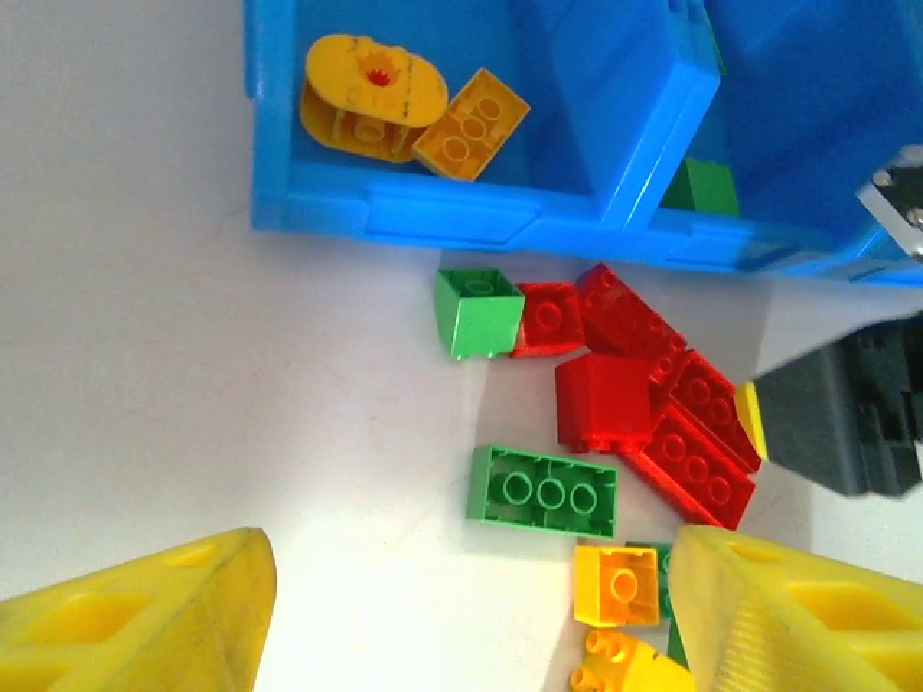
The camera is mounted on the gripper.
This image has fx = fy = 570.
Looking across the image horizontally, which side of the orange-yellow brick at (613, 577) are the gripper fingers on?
left
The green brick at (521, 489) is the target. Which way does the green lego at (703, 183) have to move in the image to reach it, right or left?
left
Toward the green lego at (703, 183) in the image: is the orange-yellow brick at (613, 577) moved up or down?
up
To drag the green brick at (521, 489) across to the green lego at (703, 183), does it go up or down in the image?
up
